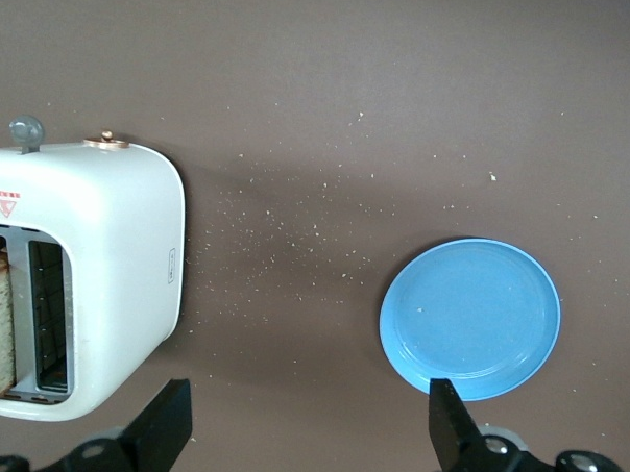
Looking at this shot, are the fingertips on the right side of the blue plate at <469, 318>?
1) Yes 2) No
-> 2) No
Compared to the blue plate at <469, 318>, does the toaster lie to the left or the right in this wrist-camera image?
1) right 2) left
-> 2) left
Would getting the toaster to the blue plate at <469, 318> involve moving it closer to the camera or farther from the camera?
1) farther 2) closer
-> 1) farther
